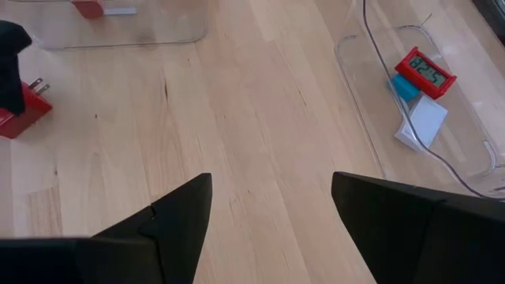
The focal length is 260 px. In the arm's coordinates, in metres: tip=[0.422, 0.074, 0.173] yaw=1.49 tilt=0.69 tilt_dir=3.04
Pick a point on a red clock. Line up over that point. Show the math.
Red clock: at (427, 74)
Spot straight below the gripper: (258, 213)
Gap right in the picture: about 0.208 m
Gap up in the picture: about 0.162 m
Picture right, in the arm's axes = (cos(yaw), sin(yaw)) = (cos(1.49), sin(1.49)) = (0.081, 0.997)
Picture up, in the arm's axes = (-sin(yaw), cos(yaw)) = (-0.997, 0.081)
Move = gap right * picture right + gap up * picture up = 0.208 * (0.081, 0.997) + 0.162 * (-0.997, 0.081) = (-0.145, 0.220) m
New position = tip + move = (0.422, 0.074) + (-0.145, 0.220) = (0.277, 0.294) m
Distance to move = sqrt((-0.145)^2 + 0.220^2) = 0.263 m
Lined up before moving (within 0.02 m)? 0.263 >= 0.02, so no
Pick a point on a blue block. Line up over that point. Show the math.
Blue block: at (404, 87)
Spot straight below the gripper: (258, 213)
Gap right in the picture: about 0.187 m
Gap up in the picture: about 0.155 m
Picture right, in the arm's axes = (cos(yaw), sin(yaw)) = (cos(1.49), sin(1.49)) = (0.081, 0.997)
Picture up, in the arm's axes = (-sin(yaw), cos(yaw)) = (-0.997, 0.081)
Move = gap right * picture right + gap up * picture up = 0.187 * (0.081, 0.997) + 0.155 * (-0.997, 0.081) = (-0.139, 0.199) m
New position = tip + move = (0.422, 0.074) + (-0.139, 0.199) = (0.283, 0.273) m
Distance to move = sqrt((-0.139)^2 + 0.199^2) = 0.243 m
Lined up before moving (within 0.02 m)? 0.243 >= 0.02, so no
